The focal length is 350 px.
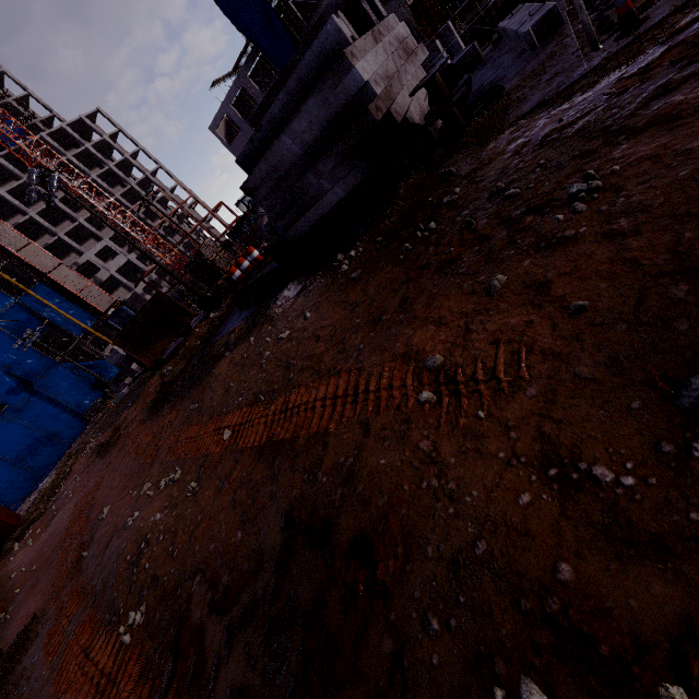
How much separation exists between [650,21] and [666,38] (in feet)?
2.58

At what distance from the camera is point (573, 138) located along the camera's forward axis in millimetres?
3516

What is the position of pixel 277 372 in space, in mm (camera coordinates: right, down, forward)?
(-1127, 370, 5504)

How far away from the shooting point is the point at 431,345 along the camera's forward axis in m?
2.91

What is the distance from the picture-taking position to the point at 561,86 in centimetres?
453

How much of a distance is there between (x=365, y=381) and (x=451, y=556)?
1.74 meters

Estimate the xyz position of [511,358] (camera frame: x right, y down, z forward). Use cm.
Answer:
(106, 6, 229)

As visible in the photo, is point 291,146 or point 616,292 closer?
point 616,292

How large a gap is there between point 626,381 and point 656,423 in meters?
0.26

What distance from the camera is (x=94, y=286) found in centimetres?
5028

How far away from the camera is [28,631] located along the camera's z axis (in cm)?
609

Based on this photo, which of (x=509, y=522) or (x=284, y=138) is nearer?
(x=509, y=522)

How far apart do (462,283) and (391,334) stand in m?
0.83

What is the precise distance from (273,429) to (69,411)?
180 feet

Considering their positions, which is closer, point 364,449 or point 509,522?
point 509,522

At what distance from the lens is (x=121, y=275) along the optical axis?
59.7m

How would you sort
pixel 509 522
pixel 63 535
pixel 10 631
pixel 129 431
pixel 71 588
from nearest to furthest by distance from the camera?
pixel 509 522 < pixel 71 588 < pixel 10 631 < pixel 63 535 < pixel 129 431

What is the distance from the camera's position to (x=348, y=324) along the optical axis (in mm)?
4723

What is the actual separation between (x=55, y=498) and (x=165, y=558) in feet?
61.6

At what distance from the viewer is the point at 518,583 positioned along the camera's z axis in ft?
4.83

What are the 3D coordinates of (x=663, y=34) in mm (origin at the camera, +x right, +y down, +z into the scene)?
(3218, -3229, 3582)

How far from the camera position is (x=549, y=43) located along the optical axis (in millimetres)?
6141

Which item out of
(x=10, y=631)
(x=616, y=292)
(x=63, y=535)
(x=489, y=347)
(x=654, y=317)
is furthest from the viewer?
(x=63, y=535)
